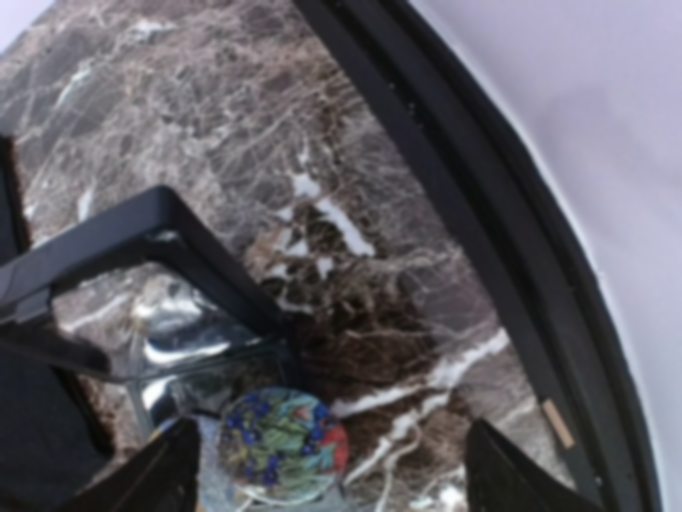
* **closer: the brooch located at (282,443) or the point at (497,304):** the brooch located at (282,443)
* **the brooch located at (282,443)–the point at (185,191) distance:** 4 inches
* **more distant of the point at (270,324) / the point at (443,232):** the point at (443,232)
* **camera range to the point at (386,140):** 5 inches
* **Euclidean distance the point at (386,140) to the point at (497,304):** 3 inches
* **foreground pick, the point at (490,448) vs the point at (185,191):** the point at (490,448)
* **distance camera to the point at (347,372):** 5 inches
